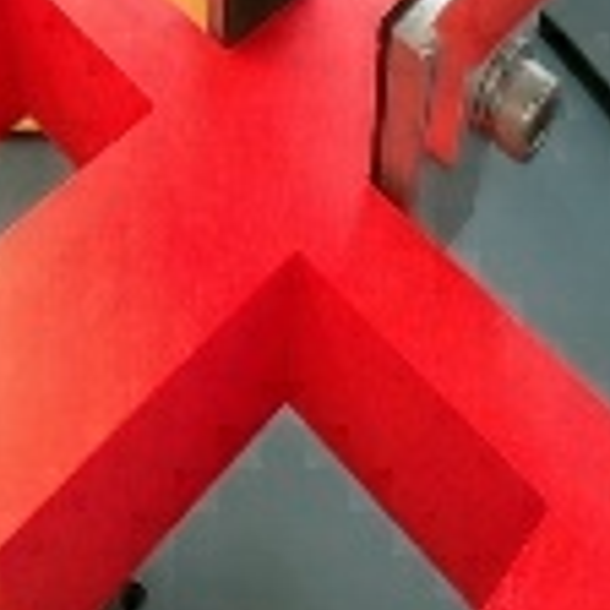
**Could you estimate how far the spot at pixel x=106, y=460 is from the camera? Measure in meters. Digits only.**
0.108

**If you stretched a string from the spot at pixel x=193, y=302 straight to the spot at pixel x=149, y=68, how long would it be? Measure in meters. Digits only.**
0.037

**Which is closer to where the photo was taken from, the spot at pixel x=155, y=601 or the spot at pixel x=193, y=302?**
spot at pixel x=193, y=302

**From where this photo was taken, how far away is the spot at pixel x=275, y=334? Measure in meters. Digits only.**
0.130

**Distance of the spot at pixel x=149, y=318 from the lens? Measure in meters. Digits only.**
0.115

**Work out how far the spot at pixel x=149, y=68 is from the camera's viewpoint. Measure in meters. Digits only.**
0.139

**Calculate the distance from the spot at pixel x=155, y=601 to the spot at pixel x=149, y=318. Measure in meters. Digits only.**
0.100

